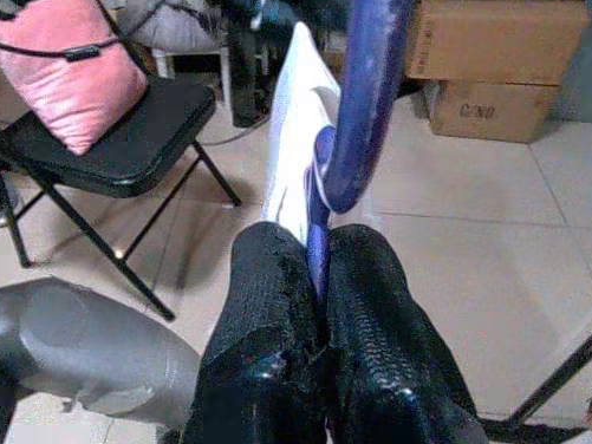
Along the viewing direction, how far away is the folding chair at x=136, y=134? The folding chair at x=136, y=134 sits about 90.4 cm away.
How far is point x=111, y=134 away from the folding chair at x=136, y=134? They're about 5.0 cm apart.
Which of point x=57, y=327 and point x=83, y=103 is at the front, depth-wise? I'd say point x=57, y=327.
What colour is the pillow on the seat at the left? The pillow is pink.
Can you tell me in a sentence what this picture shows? Two black gripper fingers reach toward a curved purple object and something white, with a chair and cardboard boxes in the room behind.
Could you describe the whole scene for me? A pair of dark, textured gripper fingers points into a room with a pale tiled floor, where a curved purple piece and a white item are right in front of them. On the left is a black folding chair with a cushion on it, and a rounded grey object sits below it. Cardboard boxes are stacked at the upper right.
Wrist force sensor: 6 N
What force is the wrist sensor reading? 6 N
